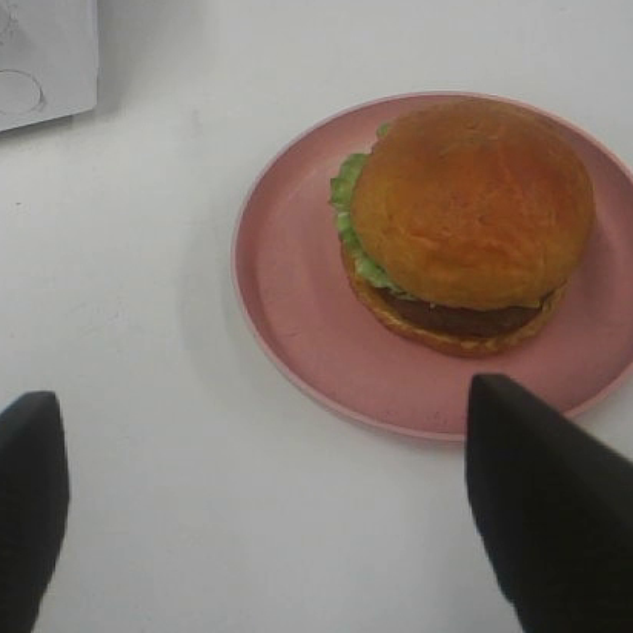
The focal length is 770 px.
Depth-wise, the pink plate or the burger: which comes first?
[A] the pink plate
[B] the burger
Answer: [B] the burger
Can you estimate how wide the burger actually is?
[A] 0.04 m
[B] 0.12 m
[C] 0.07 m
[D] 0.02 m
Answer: [B] 0.12 m
